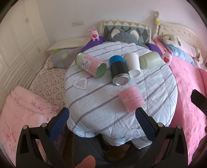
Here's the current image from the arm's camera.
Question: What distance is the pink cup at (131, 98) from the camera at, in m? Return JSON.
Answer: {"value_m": 0.200}

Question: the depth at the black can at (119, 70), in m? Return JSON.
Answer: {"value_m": 0.259}

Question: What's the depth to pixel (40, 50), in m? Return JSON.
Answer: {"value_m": 1.336}

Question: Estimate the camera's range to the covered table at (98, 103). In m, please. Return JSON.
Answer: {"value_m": 0.254}

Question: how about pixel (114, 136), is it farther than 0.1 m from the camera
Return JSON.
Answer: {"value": true}

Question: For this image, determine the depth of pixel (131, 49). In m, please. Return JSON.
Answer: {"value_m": 0.447}

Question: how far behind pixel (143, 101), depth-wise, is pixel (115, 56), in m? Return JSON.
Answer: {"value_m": 0.113}

